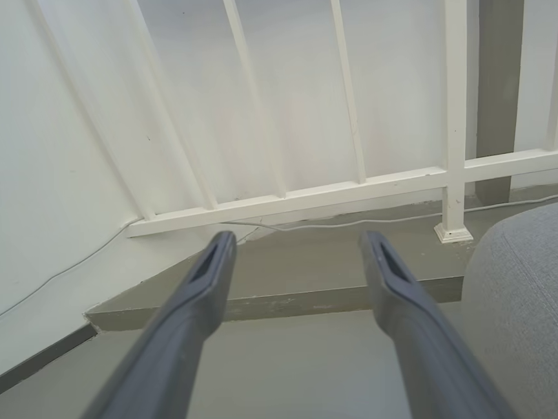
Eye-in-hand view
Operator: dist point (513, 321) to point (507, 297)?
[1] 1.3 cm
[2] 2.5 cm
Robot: [2] 2.5 cm
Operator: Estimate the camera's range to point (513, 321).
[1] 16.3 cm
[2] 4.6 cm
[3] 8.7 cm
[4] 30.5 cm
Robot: [4] 30.5 cm
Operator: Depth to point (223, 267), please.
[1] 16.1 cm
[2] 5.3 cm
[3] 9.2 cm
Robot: [3] 9.2 cm
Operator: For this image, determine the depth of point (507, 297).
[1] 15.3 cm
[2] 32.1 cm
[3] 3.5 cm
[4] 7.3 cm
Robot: [2] 32.1 cm
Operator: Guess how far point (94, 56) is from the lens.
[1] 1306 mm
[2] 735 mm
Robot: [2] 735 mm
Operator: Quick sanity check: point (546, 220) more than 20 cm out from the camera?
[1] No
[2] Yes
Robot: [2] Yes
